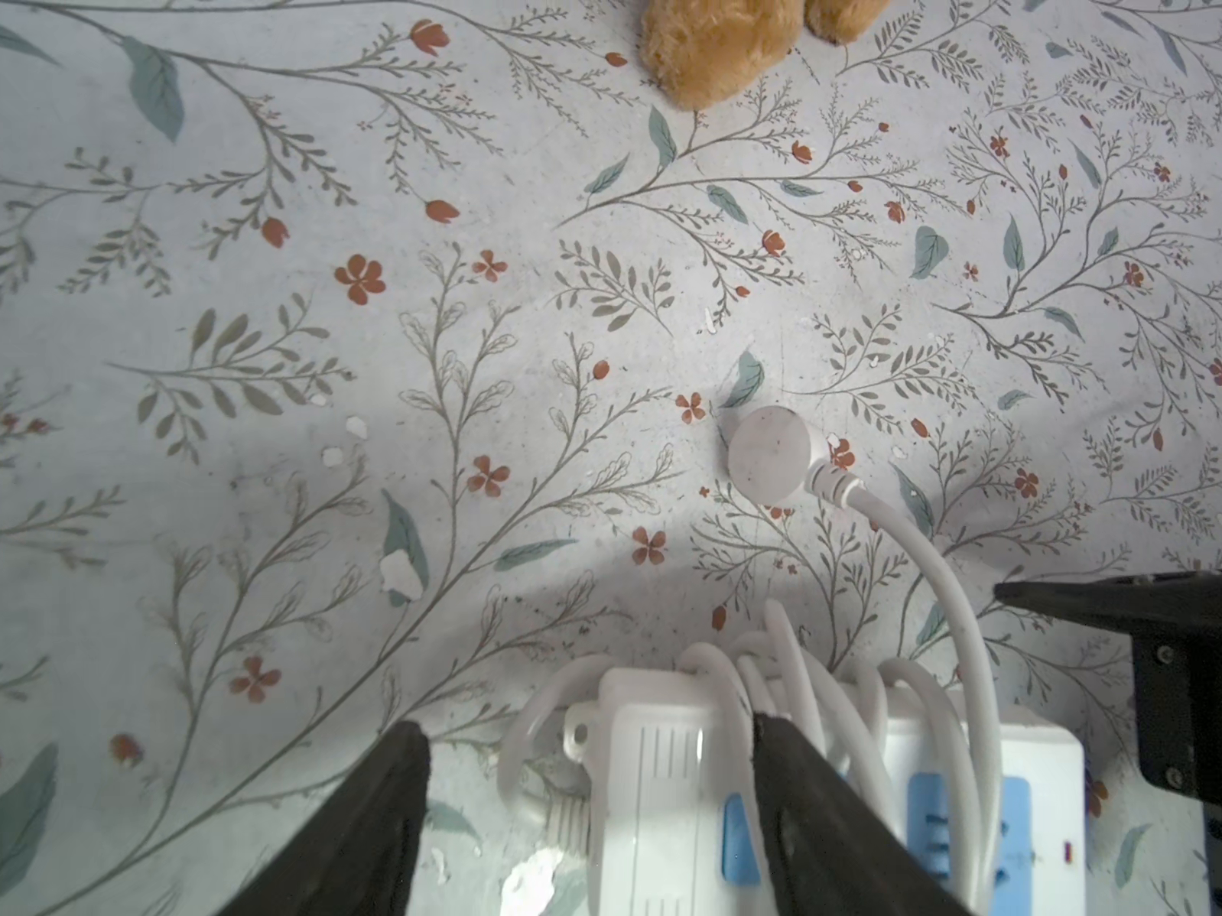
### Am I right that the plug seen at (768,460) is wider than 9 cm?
no

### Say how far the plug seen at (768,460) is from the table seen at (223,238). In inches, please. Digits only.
7.8

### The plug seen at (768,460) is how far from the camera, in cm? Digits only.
19.0

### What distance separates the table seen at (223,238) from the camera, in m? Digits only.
0.168

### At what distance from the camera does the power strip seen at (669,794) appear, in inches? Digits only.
5.0

